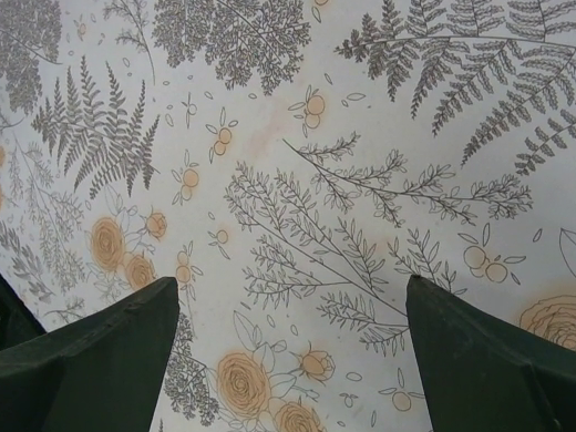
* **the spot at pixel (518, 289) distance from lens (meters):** 0.172
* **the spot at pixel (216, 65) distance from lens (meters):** 0.256
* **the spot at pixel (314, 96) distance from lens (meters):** 0.221
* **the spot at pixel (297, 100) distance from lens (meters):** 0.227
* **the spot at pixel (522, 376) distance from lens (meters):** 0.071
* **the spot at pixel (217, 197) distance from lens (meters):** 0.259
